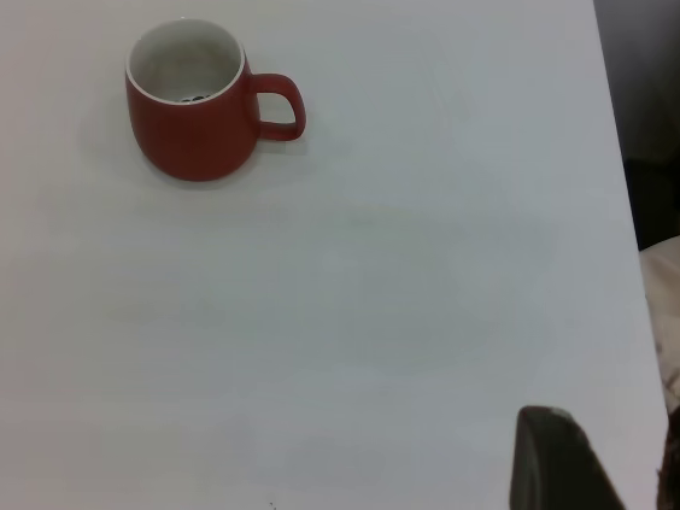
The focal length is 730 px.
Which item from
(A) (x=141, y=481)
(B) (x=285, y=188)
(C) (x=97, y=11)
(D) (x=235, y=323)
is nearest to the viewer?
(A) (x=141, y=481)

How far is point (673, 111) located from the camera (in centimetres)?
92.4

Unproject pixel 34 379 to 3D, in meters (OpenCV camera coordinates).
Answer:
(-0.192, 0.078, 0.462)

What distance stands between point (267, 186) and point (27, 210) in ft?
0.557

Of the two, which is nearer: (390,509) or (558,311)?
(390,509)

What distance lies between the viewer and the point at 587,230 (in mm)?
537

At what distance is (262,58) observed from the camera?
1.960 feet

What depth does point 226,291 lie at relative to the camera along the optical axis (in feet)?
1.634

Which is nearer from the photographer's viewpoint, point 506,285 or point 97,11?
point 506,285

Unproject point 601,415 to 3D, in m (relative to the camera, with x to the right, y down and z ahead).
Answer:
(0.165, 0.102, 0.472)

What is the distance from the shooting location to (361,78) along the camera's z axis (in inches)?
23.36

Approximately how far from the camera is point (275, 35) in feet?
2.002

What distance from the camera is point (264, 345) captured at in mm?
481

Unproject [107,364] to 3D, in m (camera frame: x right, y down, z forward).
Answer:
(-0.149, 0.070, 0.469)

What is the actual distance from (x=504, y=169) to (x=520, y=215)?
1.61 inches

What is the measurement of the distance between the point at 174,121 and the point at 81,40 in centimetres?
18.0

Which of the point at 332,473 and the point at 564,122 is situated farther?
the point at 564,122

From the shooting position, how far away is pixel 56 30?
1.964 feet

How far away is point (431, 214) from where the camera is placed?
53.7 cm

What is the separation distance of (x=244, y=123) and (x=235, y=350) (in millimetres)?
155

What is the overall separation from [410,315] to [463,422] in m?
0.079

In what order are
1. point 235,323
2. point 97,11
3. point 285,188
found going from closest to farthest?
1. point 235,323
2. point 285,188
3. point 97,11

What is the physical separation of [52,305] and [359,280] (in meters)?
0.206
